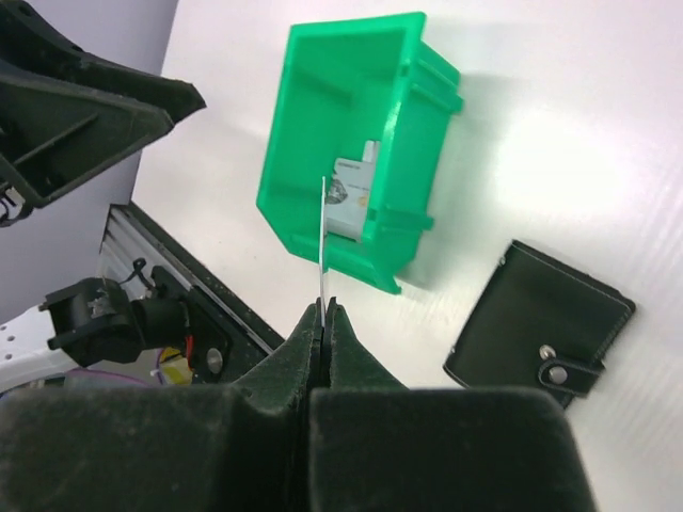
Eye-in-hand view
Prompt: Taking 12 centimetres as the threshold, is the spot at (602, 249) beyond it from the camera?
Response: yep

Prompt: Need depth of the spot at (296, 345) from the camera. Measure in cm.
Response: approximately 10.3 centimetres

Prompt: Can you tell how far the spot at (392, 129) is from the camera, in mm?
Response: approximately 256 millimetres

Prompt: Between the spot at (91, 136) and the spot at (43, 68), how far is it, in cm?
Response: approximately 7.1 centimetres

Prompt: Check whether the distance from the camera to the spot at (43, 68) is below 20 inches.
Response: yep

